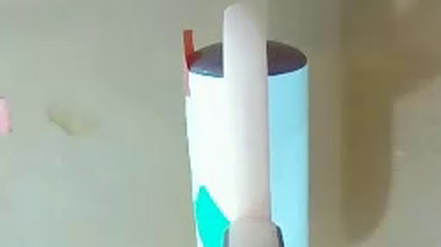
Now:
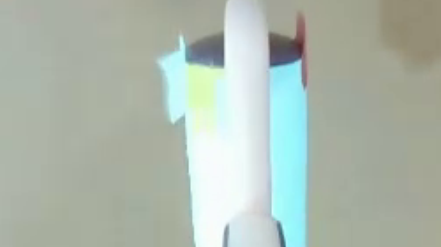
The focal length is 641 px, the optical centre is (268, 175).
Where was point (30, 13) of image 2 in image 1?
[2, 196]
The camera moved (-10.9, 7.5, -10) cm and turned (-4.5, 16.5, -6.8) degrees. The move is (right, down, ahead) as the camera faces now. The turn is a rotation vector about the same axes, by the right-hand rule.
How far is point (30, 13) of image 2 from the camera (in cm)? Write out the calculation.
In image 1: (2, 196)
Lens distortion: too large to triangulate
Depth ≈ 43.3 cm
